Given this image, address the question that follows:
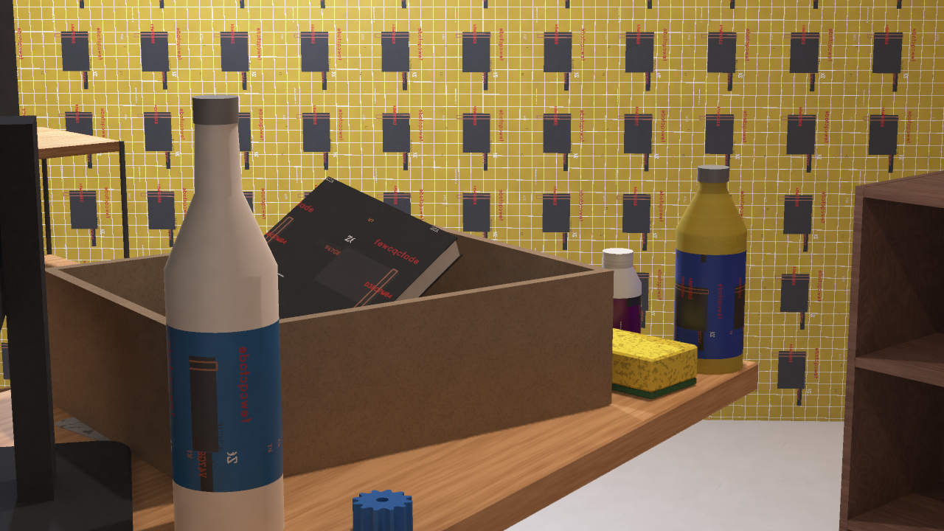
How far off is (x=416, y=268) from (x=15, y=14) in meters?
3.131

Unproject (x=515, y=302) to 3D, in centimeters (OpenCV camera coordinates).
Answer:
(3.6, 3.0, 131.5)

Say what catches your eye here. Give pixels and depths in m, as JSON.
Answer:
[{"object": "bottle", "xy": [711, 275], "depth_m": 1.476}]

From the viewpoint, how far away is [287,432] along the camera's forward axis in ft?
3.958

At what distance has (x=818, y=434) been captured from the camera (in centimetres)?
419.8

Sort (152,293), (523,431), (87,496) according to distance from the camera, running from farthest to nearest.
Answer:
(152,293) → (523,431) → (87,496)

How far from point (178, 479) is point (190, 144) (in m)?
3.248

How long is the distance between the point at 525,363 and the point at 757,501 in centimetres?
248.5

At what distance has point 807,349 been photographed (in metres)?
4.271

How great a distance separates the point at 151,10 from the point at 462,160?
90.9cm

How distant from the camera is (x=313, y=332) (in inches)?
47.45

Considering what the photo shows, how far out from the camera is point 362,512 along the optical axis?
3.543 ft

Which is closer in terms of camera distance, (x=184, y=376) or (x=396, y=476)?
(x=184, y=376)

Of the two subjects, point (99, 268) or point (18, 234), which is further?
point (99, 268)

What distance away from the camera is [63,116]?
13.918 ft

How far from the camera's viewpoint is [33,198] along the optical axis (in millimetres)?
1089

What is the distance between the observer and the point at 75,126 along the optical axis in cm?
424.6

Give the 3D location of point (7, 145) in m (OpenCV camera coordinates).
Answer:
(-0.316, -0.082, 1.078)
